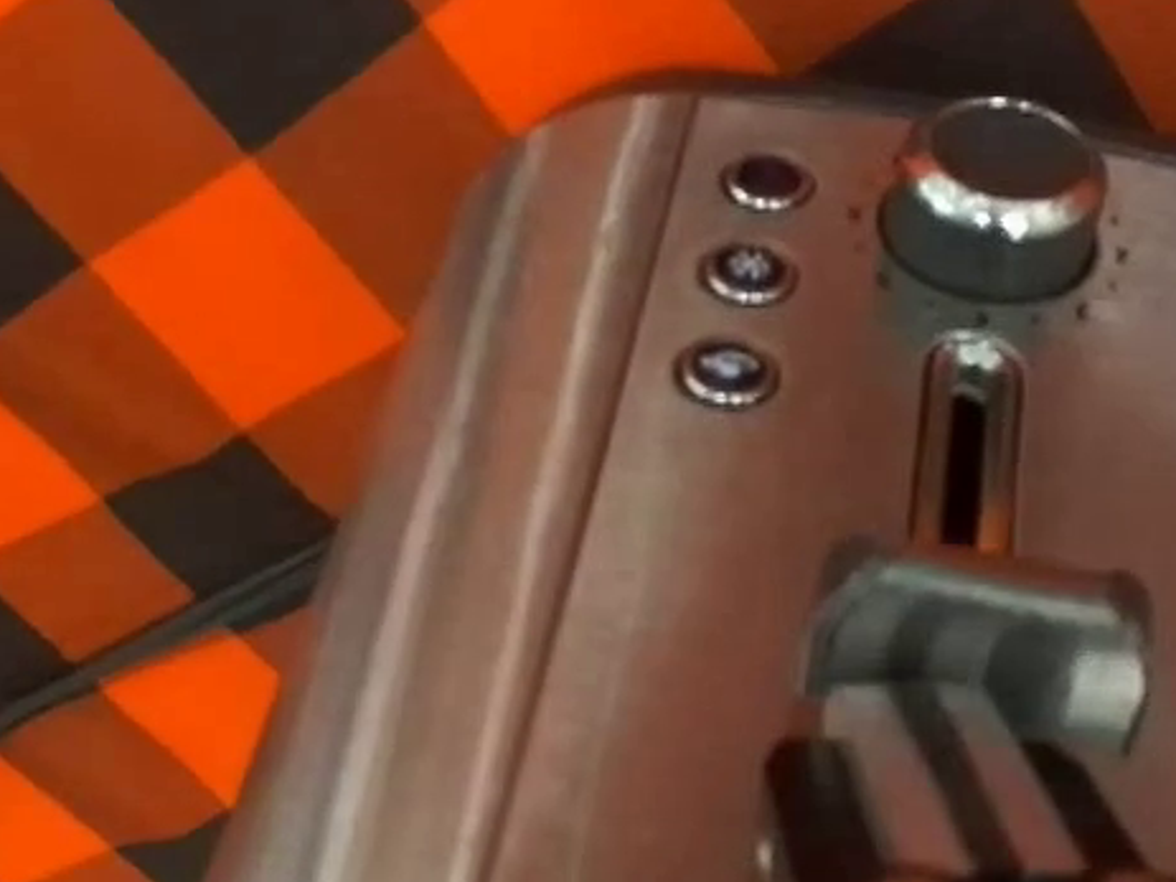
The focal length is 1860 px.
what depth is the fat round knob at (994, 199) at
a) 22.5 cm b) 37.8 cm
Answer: a
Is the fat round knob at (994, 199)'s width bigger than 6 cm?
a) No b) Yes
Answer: a
